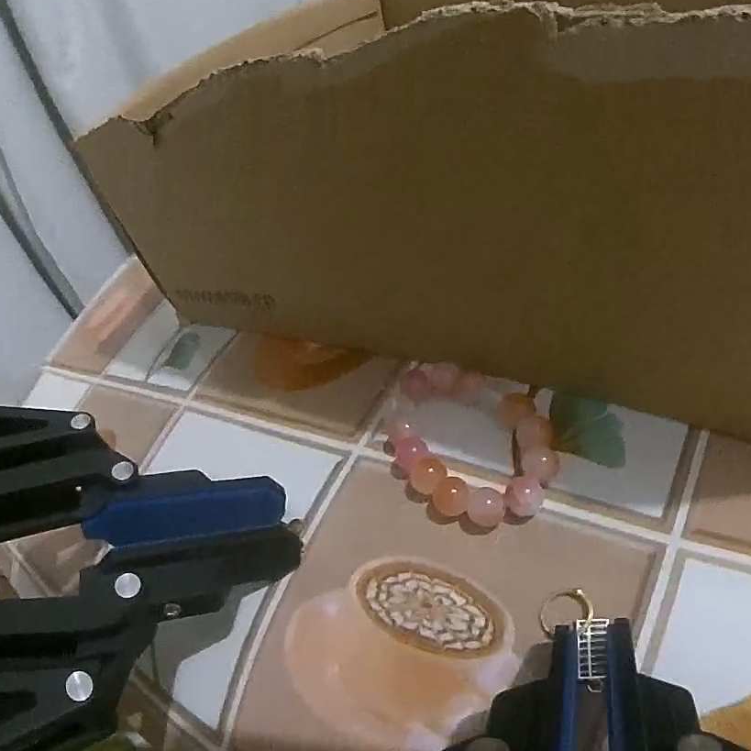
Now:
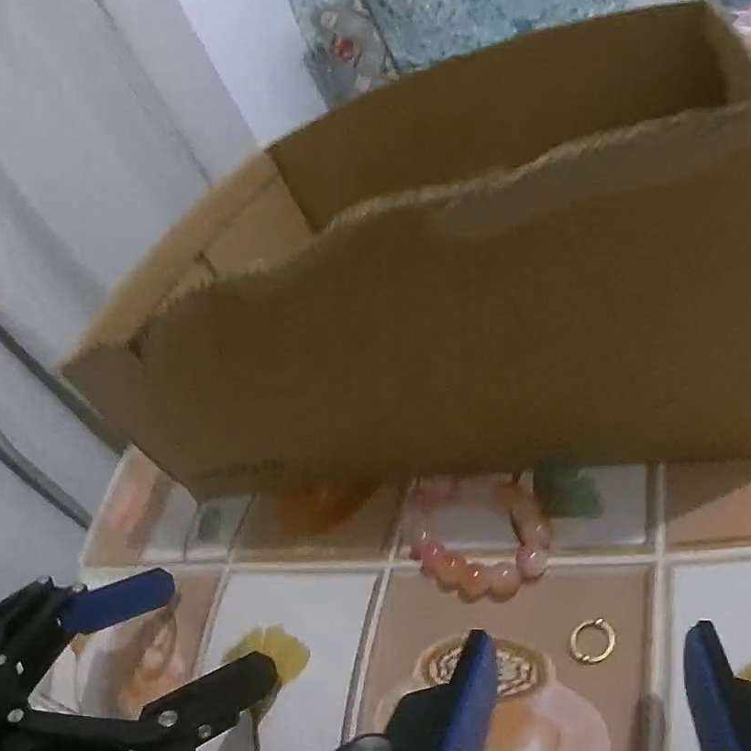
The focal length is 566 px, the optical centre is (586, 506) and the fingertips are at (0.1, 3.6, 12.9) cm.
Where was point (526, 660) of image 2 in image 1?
[483, 614]
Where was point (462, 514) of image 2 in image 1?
[458, 417]
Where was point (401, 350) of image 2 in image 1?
[453, 205]
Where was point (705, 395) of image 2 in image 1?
out of view
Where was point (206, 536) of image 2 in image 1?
[175, 363]
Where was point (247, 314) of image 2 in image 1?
[284, 109]
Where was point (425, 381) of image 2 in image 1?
[467, 251]
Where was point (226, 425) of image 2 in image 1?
[231, 242]
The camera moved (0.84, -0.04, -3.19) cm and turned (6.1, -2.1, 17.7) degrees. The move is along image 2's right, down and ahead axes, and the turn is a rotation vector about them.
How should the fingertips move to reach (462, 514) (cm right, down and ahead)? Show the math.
Same point in image 1: (458, 417)
Lens distortion: small
Without the rotation = (458, 417) rotated by (-6.1, 2.1, -17.7) degrees = (469, 517)
Disparity in x = 469 - 462 = 7 px, too small to triangulate
Estimated depth ~ 19.7 cm
Right of the camera = (x - centre x) * depth / focal length = (462 - 586) * 19.7 / 566 = -4.3 cm
Down from the camera = (y - centre y) * depth / focal length = (514 - 506) * 19.7 / 566 = 0.3 cm
Offset = (right, down, depth) - fingertips = (-4.3, 0.3, 19.7) - (0.1, 3.6, 12.9) = (-4.4, -3.3, 6.8) cm
Between the fingers? no
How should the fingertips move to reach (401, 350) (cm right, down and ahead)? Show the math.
Same point in image 1: (453, 205)
Lens distortion: too large to triangulate
Estimated depth ~ 15.0 cm
Right of the camera ~ -5.2 cm
Down from the camera ~ -4.4 cm
Offset = (right, down, depth) - fingertips = (-5.2, -4.4, 15.0) - (0.1, 3.6, 12.9) = (-5.3, -8.0, 2.1) cm
Between the fingers? no
